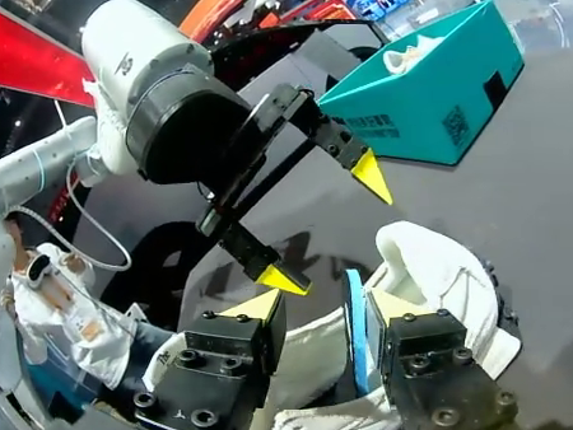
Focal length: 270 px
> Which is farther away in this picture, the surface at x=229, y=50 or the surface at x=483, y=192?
The surface at x=229, y=50.
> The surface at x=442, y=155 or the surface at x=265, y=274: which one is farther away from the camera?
The surface at x=442, y=155.
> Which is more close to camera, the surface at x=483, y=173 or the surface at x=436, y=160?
The surface at x=483, y=173.
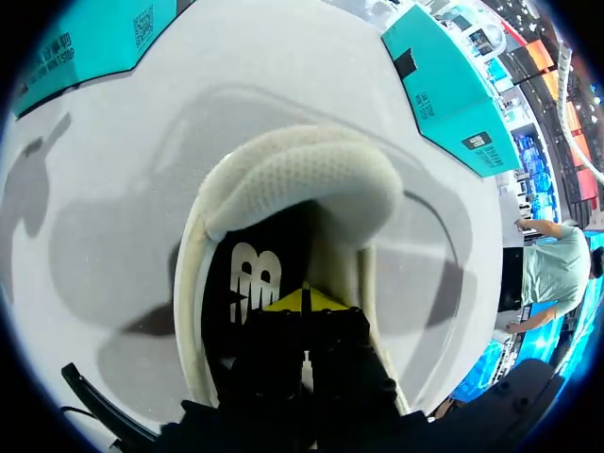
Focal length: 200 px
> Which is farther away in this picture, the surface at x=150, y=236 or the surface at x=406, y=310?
The surface at x=406, y=310.
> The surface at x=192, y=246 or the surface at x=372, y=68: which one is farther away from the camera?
The surface at x=372, y=68.
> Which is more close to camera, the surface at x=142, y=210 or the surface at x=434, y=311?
The surface at x=142, y=210.
